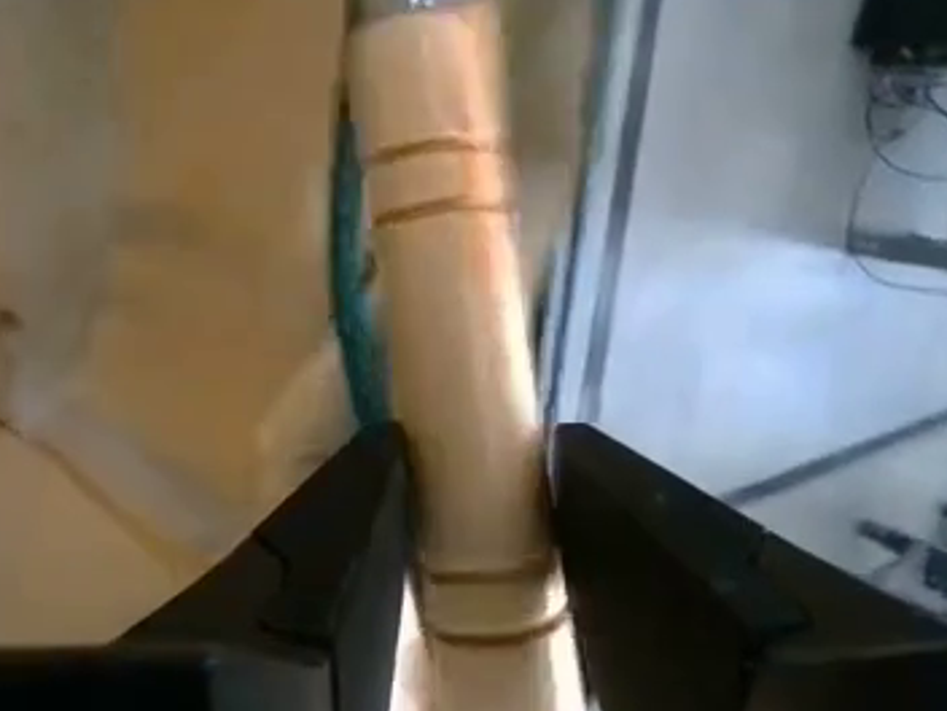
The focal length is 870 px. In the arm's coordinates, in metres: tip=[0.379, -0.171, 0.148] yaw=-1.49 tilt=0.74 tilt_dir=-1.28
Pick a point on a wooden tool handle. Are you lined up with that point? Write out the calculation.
Wooden tool handle: pixel (450, 332)
Where the gripper would land, going straight down: (61, 285)
Gap right in the image ≈ -0.011 m (as if seen from straight overhead; perspective puts the point's pixel right of the landing spot)
Gap up in the image ≈ 0.018 m (as if seen from straight overhead; perspective puts the point's pixel below the landing spot)
Image right, in the arm's axes = (cos(yaw), sin(yaw)) = (cos(-1.49), sin(-1.49)) = (0.081, -0.997)
Image up, in the arm's axes = (-sin(yaw), cos(yaw)) = (0.997, 0.081)
Move = gap right × image right + gap up × image up = -0.011 × (0.081, -0.997) + 0.018 × (0.997, 0.081) = (0.017, 0.012) m
New position = tip + move = (0.379, -0.171) + (0.017, 0.012) = (0.396, -0.159) m
Distance to move = √(0.017² + 0.012²) = 0.021 m
Lined up (within 0.02 m)? 0.021 ≥ 0.02, so no
